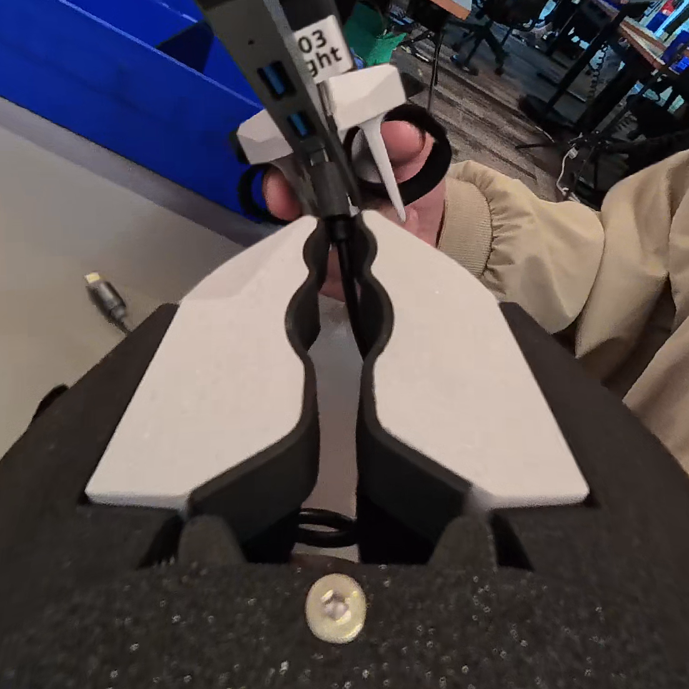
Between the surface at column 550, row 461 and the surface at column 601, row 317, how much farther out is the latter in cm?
approximately 31.2cm
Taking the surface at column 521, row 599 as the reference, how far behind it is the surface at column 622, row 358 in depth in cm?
approximately 34.4cm
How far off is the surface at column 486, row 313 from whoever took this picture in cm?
approximately 9.2cm
